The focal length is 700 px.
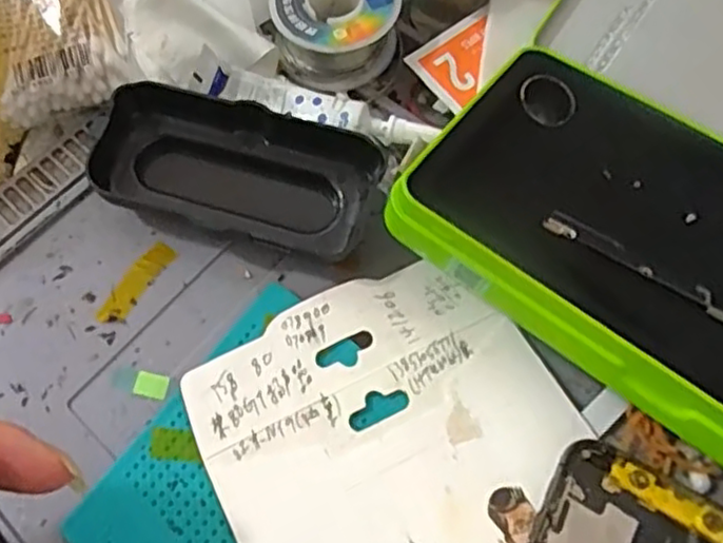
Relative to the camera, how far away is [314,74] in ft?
0.986

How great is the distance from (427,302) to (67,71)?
0.174 metres

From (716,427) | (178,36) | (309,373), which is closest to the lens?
(716,427)

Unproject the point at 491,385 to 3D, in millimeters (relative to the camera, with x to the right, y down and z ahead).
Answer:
(42, 37, 257)

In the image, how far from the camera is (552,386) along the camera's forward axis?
0.256 meters

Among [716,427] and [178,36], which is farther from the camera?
[178,36]

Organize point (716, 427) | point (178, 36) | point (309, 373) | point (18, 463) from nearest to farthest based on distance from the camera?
point (18, 463) < point (716, 427) < point (309, 373) < point (178, 36)

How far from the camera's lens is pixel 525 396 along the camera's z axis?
0.254 m

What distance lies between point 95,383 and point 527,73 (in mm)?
200

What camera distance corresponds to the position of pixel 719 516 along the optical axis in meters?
0.243

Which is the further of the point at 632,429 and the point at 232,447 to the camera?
the point at 632,429

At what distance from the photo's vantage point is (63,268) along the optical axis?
0.261 meters

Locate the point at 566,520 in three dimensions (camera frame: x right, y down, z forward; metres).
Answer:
(0.059, 0.073, 0.241)

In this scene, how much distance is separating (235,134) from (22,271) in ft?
0.329

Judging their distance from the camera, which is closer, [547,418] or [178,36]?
[547,418]

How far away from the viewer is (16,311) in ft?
0.824

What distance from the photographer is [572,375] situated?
26.8 centimetres

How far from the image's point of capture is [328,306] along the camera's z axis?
0.850 feet

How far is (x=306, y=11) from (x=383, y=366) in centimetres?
14.5

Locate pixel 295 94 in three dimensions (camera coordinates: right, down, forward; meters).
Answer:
(-0.029, -0.076, 0.291)

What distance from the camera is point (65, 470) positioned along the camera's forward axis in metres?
0.185

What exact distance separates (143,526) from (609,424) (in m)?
0.157

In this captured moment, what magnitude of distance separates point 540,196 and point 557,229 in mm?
13
